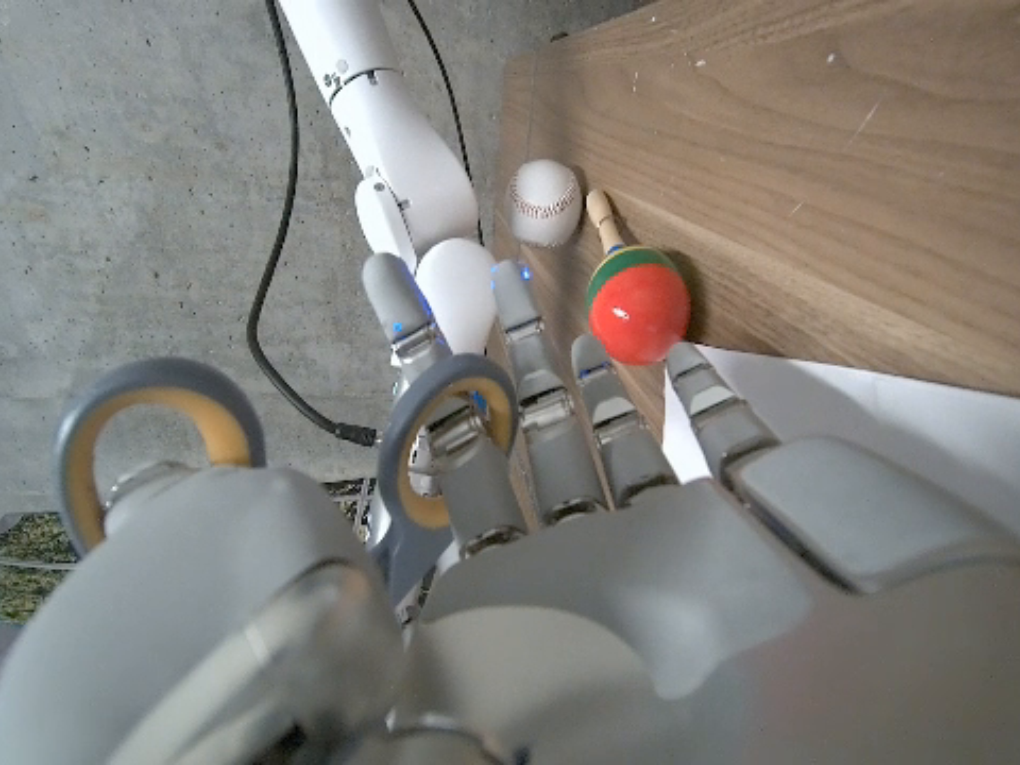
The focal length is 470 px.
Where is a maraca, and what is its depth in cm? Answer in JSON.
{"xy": [636, 287], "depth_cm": 24.4}
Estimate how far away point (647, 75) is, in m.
0.318
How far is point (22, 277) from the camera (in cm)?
76.8
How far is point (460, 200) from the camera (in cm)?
37.1
